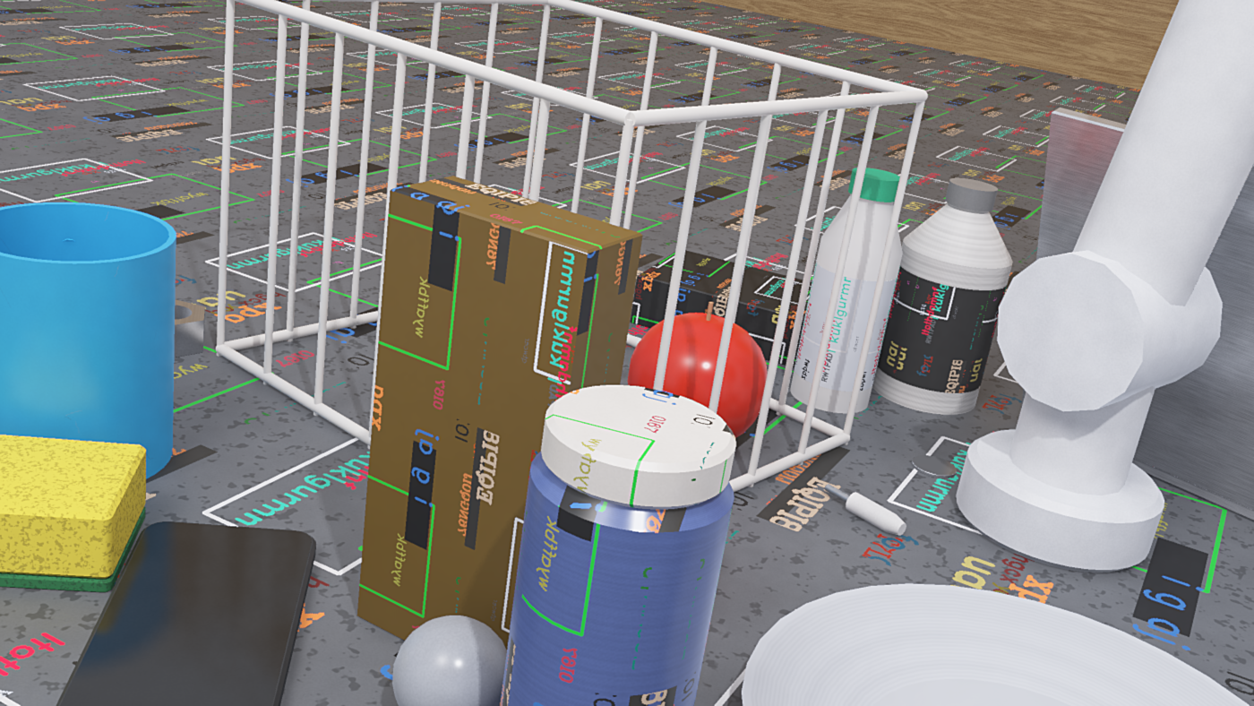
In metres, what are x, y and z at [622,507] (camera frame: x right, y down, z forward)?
(-0.001, 0.045, 0.372)

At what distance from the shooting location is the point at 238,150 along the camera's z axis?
1.185m

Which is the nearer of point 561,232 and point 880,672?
point 561,232

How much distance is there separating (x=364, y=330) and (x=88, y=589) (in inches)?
12.86

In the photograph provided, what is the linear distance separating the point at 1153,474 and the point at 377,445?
50.1 cm

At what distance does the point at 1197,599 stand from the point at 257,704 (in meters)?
0.456

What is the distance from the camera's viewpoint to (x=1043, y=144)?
184.5 cm

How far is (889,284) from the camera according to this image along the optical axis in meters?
0.782

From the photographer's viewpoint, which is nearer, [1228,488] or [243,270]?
[1228,488]

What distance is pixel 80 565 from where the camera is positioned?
0.513m

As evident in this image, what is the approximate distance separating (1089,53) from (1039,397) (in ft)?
7.376

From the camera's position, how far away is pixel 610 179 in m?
1.285

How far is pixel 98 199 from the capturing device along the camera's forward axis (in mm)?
993

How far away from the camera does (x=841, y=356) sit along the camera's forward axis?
2.596 ft

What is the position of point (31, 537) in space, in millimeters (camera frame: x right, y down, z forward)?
(-233, 72, 506)

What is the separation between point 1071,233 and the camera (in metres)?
0.747

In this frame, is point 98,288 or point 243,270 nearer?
point 98,288
